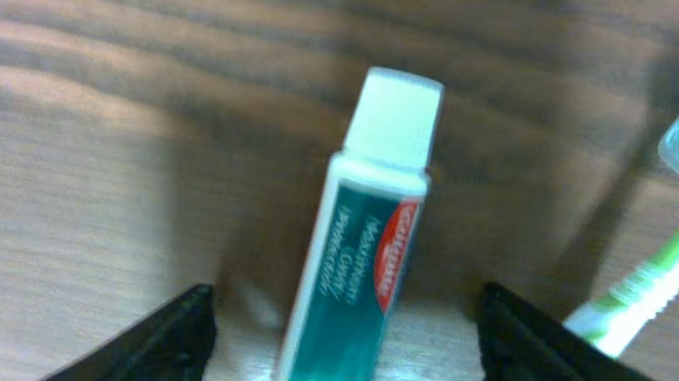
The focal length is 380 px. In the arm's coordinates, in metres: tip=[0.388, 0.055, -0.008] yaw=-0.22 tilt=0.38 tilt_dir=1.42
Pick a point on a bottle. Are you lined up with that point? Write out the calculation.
Bottle: pixel (377, 182)
Going straight down, the gripper lands at: (335, 305)
Gap right in the picture: about 0.009 m
Gap up in the picture: about 0.033 m
Picture right, in the arm's axes = (cos(yaw), sin(yaw)) = (cos(-0.22), sin(-0.22)) = (0.976, -0.218)
Picture up, in the arm's axes = (-sin(yaw), cos(yaw)) = (0.218, 0.976)
Move = gap right * picture right + gap up * picture up = 0.009 * (0.976, -0.218) + 0.033 * (0.218, 0.976) = (0.016, 0.030) m
Goal = tip + move = (0.388, 0.055) + (0.016, 0.030) = (0.404, 0.085) m
Length of the move = sqrt(0.016^2 + 0.030^2) = 0.034 m
Lined up (within 0.02 m)? 0.034 >= 0.02, so no
